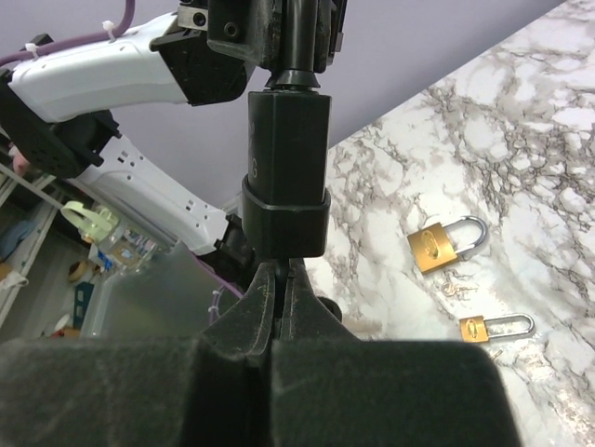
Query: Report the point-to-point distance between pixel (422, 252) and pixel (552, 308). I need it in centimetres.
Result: 15.9
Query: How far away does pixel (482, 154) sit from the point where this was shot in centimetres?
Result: 55.8
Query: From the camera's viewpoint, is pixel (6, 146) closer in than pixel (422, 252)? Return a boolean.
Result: false
